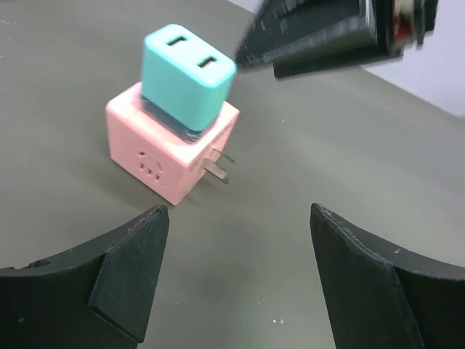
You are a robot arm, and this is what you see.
**To grab the pink socket cube seen at (168, 163), should the operator jog the gripper to the left or right, as seen in the camera image?
(A) right (B) left**
B

**If the pink socket cube seen at (168, 163) were moved to the opposite side of the gripper, would it then be to the left of the gripper from the camera's view?
(A) yes (B) no**
B

